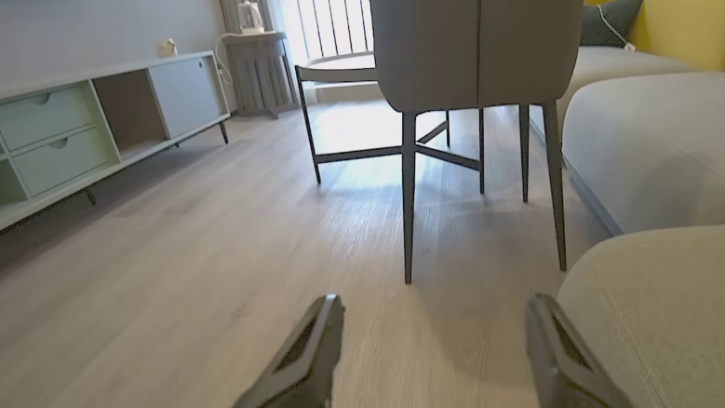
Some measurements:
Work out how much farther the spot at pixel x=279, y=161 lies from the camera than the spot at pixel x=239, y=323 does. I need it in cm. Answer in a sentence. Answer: Depth-wise, the spot at pixel x=279, y=161 exceeds the spot at pixel x=239, y=323 by 136 cm.
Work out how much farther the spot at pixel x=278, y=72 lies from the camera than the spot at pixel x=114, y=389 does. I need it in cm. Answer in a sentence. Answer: Depth-wise, the spot at pixel x=278, y=72 exceeds the spot at pixel x=114, y=389 by 288 cm.
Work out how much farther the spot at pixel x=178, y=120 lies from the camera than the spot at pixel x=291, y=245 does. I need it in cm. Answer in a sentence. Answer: Depth-wise, the spot at pixel x=178, y=120 exceeds the spot at pixel x=291, y=245 by 102 cm.
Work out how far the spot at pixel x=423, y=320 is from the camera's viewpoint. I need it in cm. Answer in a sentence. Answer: The spot at pixel x=423, y=320 sits 98 cm from the camera.
